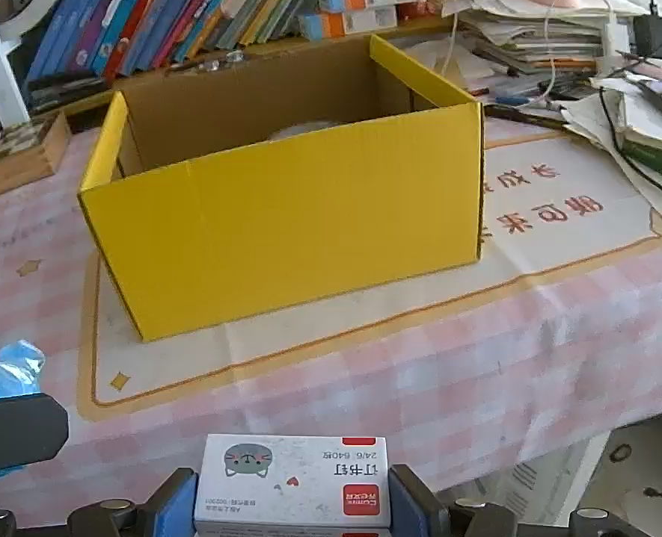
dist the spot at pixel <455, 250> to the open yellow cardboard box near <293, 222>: 11.3 centimetres
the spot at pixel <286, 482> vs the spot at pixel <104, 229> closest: the spot at pixel <286, 482>
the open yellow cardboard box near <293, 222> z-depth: 33.0 centimetres
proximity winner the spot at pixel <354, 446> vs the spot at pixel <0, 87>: the spot at pixel <354, 446>
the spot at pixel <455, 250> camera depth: 37.0 centimetres
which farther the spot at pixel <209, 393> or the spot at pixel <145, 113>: the spot at pixel <145, 113>
